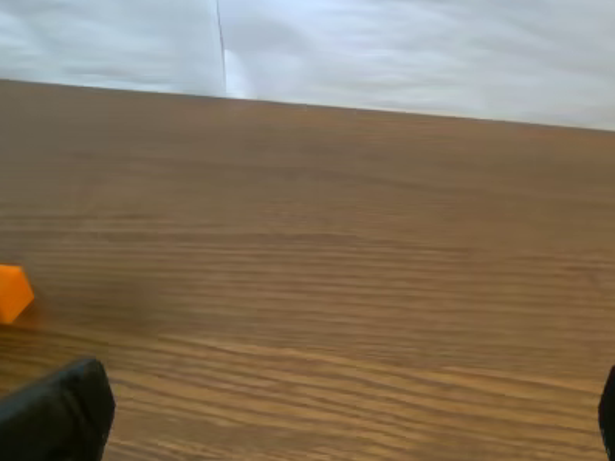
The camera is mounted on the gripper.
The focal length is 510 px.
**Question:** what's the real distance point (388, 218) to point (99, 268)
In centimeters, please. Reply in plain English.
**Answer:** The distance is about 22.5 centimeters.

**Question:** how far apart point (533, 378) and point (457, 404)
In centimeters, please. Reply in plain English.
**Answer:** ~5.2 centimeters

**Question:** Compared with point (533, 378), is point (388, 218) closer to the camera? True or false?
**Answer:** False.

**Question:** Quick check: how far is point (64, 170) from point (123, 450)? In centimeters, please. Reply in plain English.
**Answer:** That's roughly 32.1 centimeters.

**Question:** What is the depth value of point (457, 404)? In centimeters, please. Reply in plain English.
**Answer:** It's roughly 27.2 centimeters from the lens.

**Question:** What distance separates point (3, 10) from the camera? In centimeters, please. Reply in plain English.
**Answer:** The depth is 64.4 centimeters.

